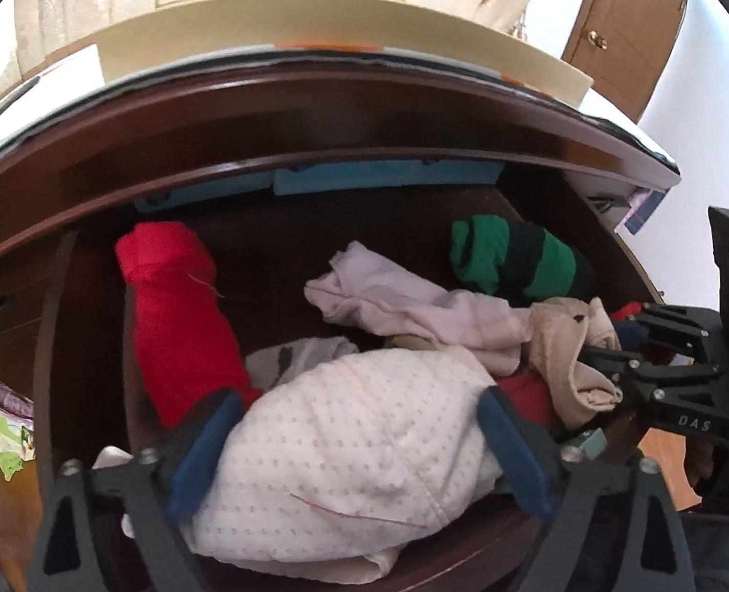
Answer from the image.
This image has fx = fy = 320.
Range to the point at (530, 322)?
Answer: 18.4cm.
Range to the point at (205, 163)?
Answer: 13.2cm.
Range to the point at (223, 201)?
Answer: 25.6cm.
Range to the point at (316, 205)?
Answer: 27.4cm.
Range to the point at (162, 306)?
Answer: 15.5cm.
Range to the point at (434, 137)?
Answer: 16.9cm.
